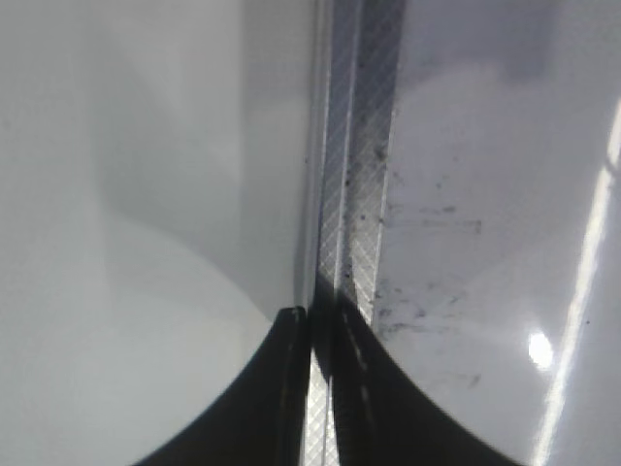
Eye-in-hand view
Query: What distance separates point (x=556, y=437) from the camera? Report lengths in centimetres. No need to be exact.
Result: approximately 15 centimetres
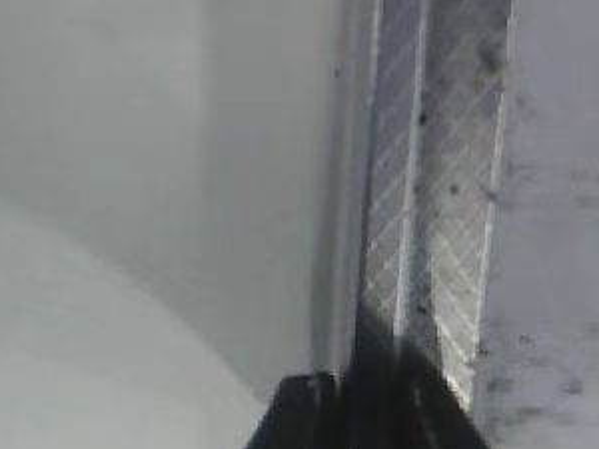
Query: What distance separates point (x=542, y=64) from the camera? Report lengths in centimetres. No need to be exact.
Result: approximately 11 centimetres
